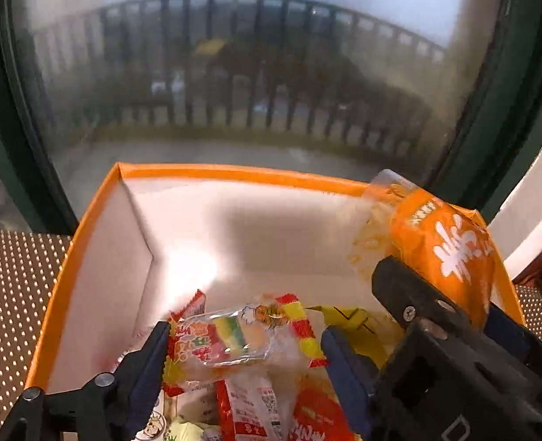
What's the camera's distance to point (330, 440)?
11.1 centimetres
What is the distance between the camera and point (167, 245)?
22.3 centimetres
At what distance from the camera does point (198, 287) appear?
22.4 centimetres
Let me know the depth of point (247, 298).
22.3 centimetres
